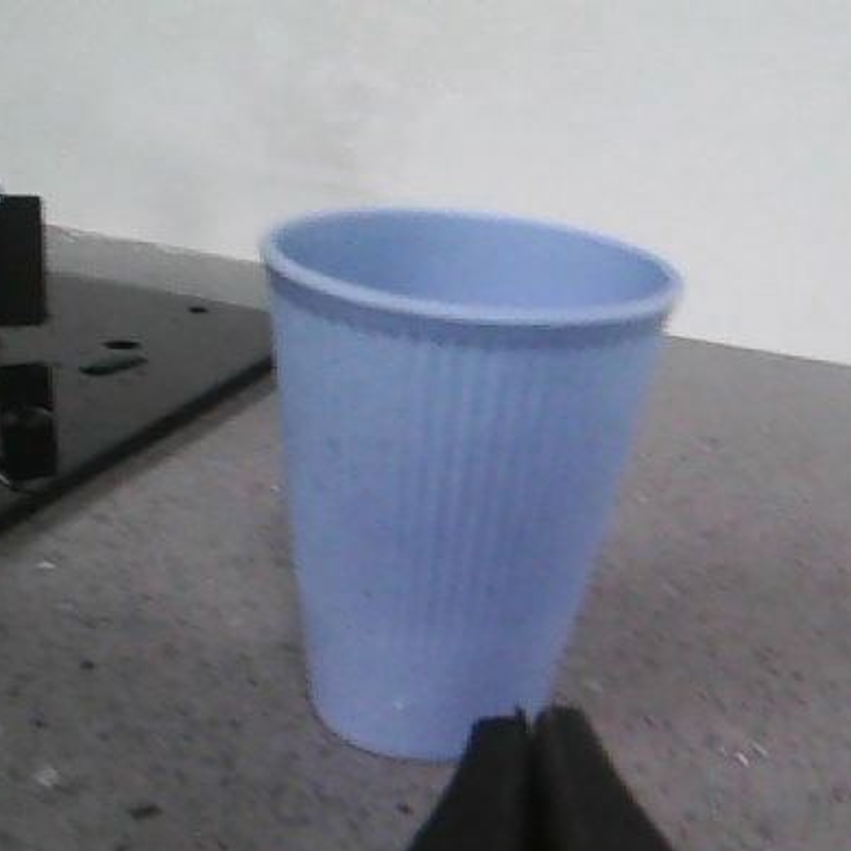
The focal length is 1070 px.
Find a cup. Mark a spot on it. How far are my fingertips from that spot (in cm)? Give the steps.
Where the fingertips would meet: at (553, 792), depth ≈ 11.7 cm
Cup: at (468, 354), depth ≈ 17.8 cm
Forward = object depth − fingertip depth = 17.8 − 11.7 = 6.1 cm
Right of the fingertips ≈ -1.3 cm
Down from the fingertips ≈ -5.6 cm
Distance = √(forward² + right² + down²) = √(6.1² + (-1.3)² + (-5.6)²) = 8.4 cm
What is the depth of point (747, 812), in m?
0.24
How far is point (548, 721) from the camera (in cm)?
11.3
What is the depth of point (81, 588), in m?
0.28
